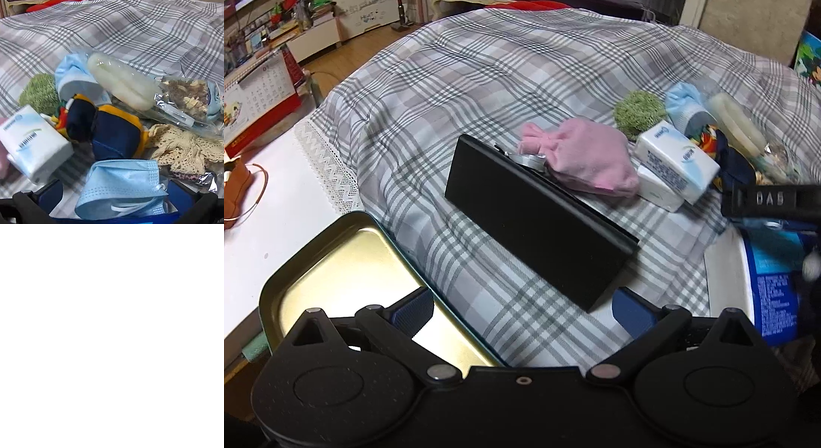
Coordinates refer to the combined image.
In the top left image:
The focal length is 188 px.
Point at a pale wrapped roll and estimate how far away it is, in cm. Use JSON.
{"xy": [124, 81], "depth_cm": 18.1}
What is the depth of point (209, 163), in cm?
17.0
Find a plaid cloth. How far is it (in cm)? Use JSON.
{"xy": [187, 34], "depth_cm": 38.9}
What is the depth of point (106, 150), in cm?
17.3
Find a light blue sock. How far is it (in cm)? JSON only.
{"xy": [74, 76], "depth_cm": 19.4}
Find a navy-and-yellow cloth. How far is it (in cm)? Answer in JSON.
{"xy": [112, 131], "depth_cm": 17.4}
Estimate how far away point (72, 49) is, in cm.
33.6
